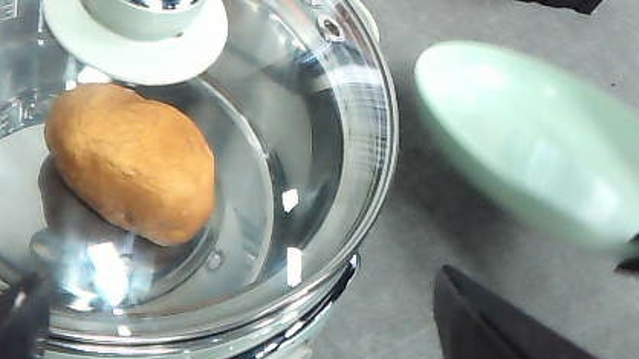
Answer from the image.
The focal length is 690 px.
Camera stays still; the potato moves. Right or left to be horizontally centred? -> right
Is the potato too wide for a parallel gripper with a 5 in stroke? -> no
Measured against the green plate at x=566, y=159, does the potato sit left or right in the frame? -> left
